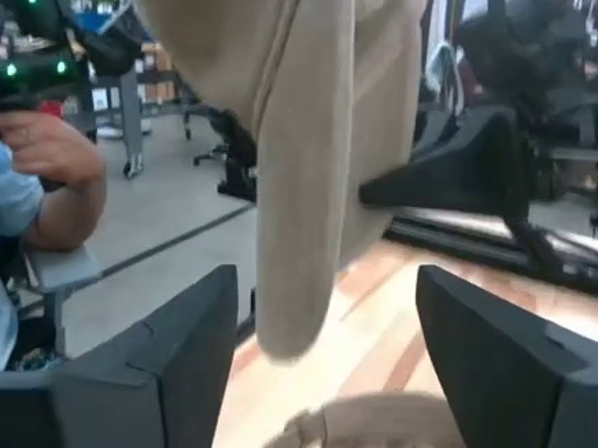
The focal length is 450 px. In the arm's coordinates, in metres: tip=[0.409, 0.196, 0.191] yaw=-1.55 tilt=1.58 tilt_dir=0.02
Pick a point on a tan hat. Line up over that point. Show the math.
Tan hat: pixel (285, 29)
Going straight down, the gripper lands: below the image
Offset right in the image ~ -0.015 m
Offset up in the image ~ 0.031 m
Image right, in the arm's axes = (cos(yaw), sin(yaw)) = (cos(-1.55), sin(-1.55)) = (0.021, -1.000)
Image up, in the arm's axes = (-sin(yaw), cos(yaw)) = (1.000, 0.021)
Move = offset right * image right + offset up * image up = -0.015 * (0.021, -1.000) + 0.031 * (1.000, 0.021) = (0.031, 0.016) m
Target = tip + move = (0.409, 0.196) + (0.031, 0.016) = (0.440, 0.212) m
Length of the move = sqrt(0.031**2 + 0.016**2) = 0.035 m
Lined up before moving (within 0.02 m)? 0.035 >= 0.02, so no
